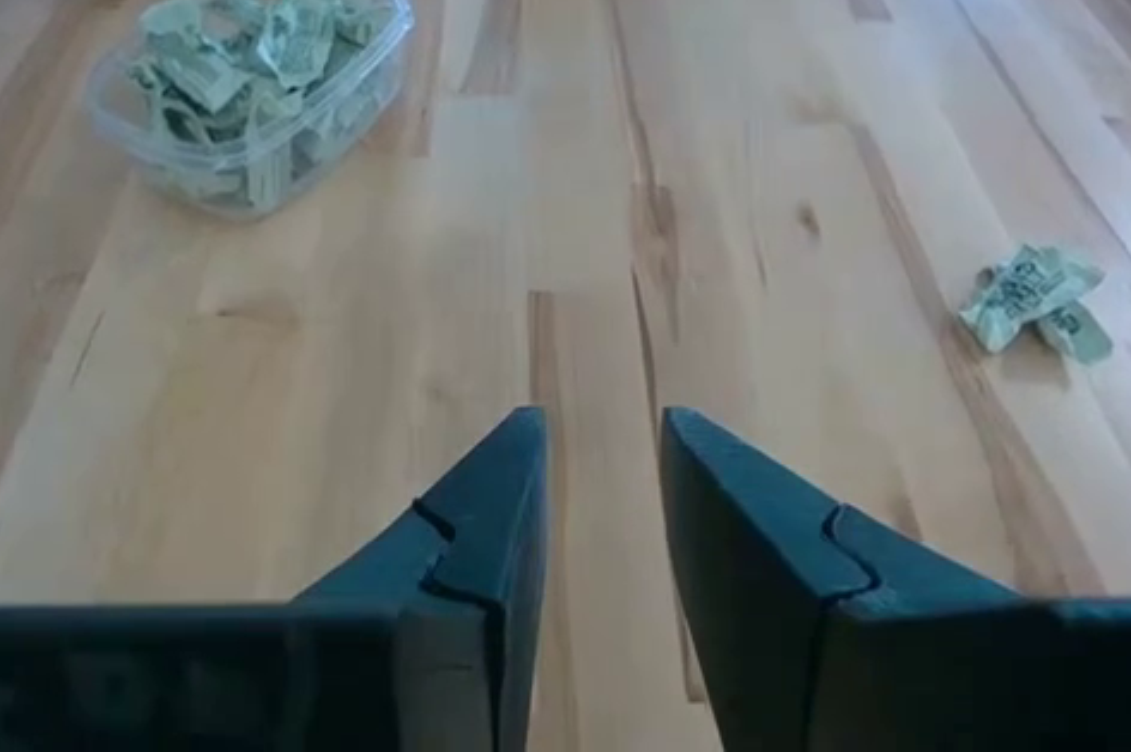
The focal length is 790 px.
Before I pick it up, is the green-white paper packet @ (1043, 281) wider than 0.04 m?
No
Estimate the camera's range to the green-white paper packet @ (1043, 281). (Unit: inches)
12.3 in
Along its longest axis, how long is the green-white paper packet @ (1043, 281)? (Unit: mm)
54 mm
